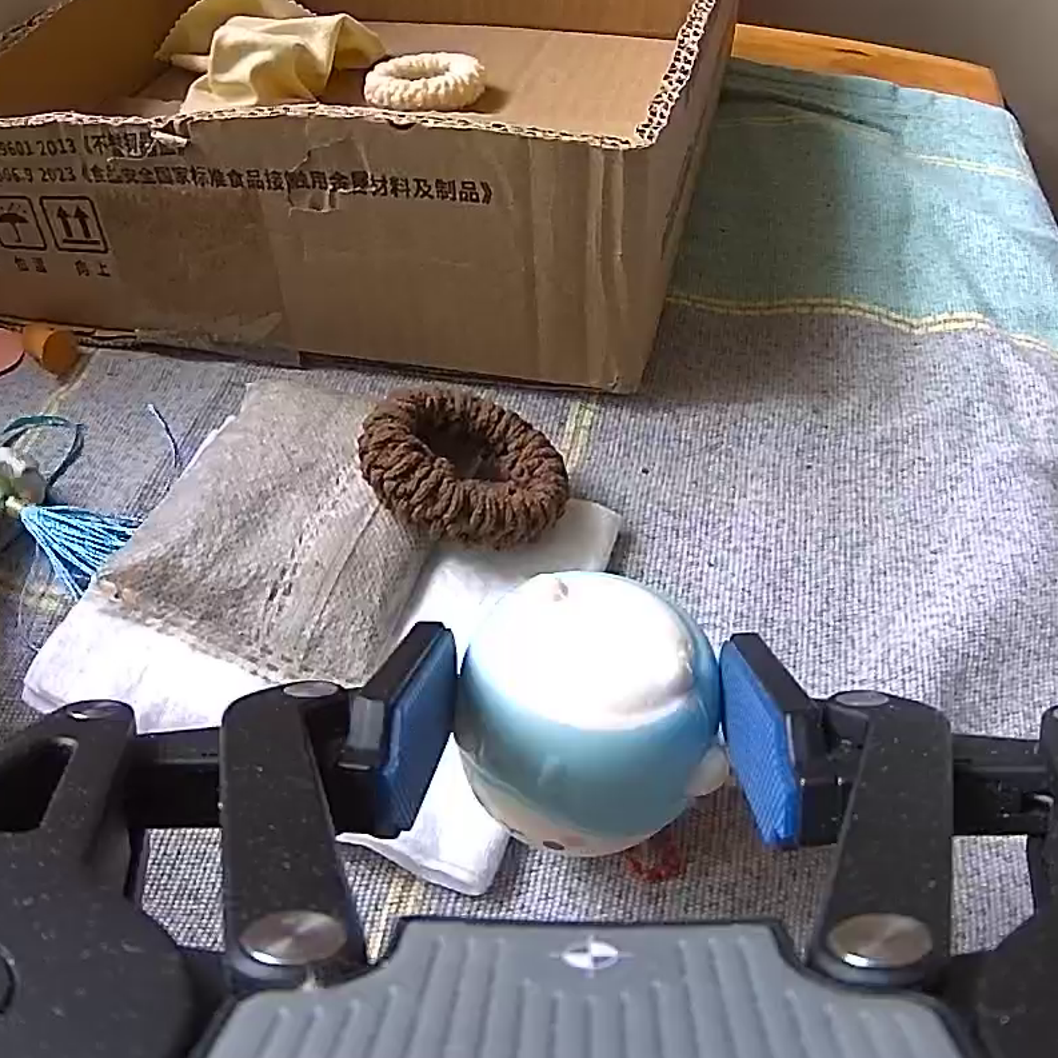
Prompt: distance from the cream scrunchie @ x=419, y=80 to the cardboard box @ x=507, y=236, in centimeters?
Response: Taking depth into account, the cream scrunchie @ x=419, y=80 and the cardboard box @ x=507, y=236 are 16cm apart.

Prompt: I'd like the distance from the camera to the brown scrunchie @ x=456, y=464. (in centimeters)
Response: The camera sees the brown scrunchie @ x=456, y=464 at a depth of 23cm.

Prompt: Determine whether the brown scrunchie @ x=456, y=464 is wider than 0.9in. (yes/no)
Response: yes

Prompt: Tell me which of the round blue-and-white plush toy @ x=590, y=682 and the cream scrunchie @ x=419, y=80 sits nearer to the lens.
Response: Of the round blue-and-white plush toy @ x=590, y=682 and the cream scrunchie @ x=419, y=80, the camera is closer to the round blue-and-white plush toy.

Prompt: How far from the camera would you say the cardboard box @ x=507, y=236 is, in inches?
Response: The camera sees the cardboard box @ x=507, y=236 at a depth of 9in.

